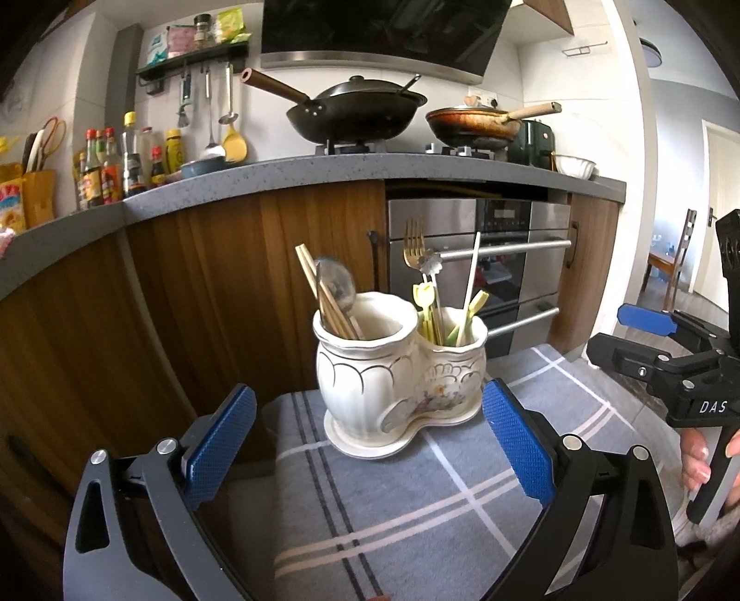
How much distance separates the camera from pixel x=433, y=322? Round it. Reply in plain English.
The estimated depth of pixel x=433, y=322 from the camera is 30 cm.
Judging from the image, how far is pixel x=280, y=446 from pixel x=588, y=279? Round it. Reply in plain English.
The straight-line distance between pixel x=280, y=446 and pixel x=588, y=279 is 110 cm.
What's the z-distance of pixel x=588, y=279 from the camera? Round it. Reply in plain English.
Relative to the camera, pixel x=588, y=279 sits at a depth of 84 cm.
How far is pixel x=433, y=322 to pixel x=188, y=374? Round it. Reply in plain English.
A string stretched from pixel x=433, y=322 to pixel x=188, y=374 would measure 49 cm.
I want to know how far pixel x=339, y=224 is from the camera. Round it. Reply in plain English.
The image puts pixel x=339, y=224 at a depth of 47 cm.
